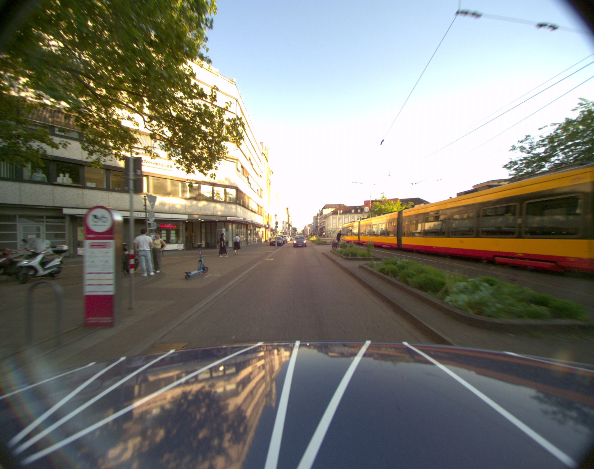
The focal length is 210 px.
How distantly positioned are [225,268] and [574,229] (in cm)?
1265

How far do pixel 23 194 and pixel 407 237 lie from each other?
83.2 feet

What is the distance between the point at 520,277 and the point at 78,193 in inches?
967

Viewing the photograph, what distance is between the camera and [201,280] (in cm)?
772

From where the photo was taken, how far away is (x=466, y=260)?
11.5 metres

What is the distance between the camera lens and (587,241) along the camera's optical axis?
18.7 ft

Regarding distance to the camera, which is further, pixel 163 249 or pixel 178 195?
pixel 178 195

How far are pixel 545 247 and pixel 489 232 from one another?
216 cm

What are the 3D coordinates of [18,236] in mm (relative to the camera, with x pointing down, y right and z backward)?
(-20, -17833, -13299)

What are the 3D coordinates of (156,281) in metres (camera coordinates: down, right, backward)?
(1.62, -5.21, -7.66)

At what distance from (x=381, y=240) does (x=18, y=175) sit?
87.3 ft

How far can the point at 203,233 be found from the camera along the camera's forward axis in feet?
77.8

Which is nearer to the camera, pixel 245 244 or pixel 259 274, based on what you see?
pixel 259 274

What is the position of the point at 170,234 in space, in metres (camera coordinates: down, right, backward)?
(-0.19, -12.83, -21.01)

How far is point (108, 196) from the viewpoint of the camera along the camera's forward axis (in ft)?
51.6

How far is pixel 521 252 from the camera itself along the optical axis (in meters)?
7.41

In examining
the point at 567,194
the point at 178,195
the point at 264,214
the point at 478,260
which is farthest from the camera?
the point at 264,214

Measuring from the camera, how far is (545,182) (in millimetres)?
6731

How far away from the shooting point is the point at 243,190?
25769mm

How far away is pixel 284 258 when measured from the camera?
575 inches

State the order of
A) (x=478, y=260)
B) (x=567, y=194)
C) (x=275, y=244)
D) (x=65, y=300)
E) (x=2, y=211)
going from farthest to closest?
1. (x=275, y=244)
2. (x=2, y=211)
3. (x=478, y=260)
4. (x=567, y=194)
5. (x=65, y=300)

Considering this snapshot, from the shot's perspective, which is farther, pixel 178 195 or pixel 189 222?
pixel 189 222

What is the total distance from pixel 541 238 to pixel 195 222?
2460 centimetres
